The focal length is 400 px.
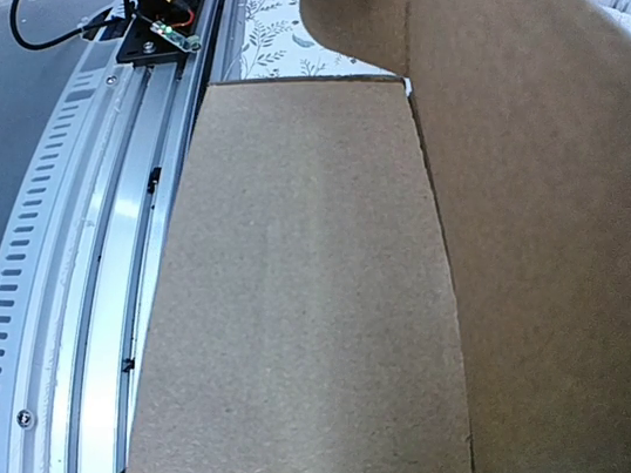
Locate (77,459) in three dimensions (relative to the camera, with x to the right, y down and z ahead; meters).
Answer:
(-0.123, 0.118, 0.162)

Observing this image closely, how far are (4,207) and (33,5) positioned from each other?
1.307 ft

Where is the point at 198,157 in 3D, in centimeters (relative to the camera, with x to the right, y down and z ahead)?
(-2.8, -1.9, 9.2)

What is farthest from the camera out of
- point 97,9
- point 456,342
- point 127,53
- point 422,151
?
point 97,9

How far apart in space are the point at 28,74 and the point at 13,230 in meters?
0.206

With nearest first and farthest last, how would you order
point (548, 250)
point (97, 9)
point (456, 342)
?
1. point (548, 250)
2. point (456, 342)
3. point (97, 9)

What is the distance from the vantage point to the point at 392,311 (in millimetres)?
67

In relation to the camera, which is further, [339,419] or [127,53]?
[127,53]

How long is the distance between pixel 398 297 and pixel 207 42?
1.162ft

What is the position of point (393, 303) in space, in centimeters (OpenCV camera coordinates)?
(1.4, 1.2, 6.8)

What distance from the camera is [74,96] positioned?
0.969ft

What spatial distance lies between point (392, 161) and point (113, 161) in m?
0.239

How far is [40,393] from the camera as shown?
0.175 meters

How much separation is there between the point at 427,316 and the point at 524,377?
25 millimetres

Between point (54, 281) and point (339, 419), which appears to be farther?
point (54, 281)

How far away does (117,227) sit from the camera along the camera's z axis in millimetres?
233

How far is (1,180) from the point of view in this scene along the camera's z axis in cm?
24.8

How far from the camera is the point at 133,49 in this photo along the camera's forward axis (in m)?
0.318

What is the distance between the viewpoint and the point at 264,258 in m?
0.075

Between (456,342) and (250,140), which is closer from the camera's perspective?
(456,342)

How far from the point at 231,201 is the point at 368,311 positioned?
37 millimetres

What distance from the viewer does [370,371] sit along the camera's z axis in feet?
0.201

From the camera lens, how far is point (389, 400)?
0.058m
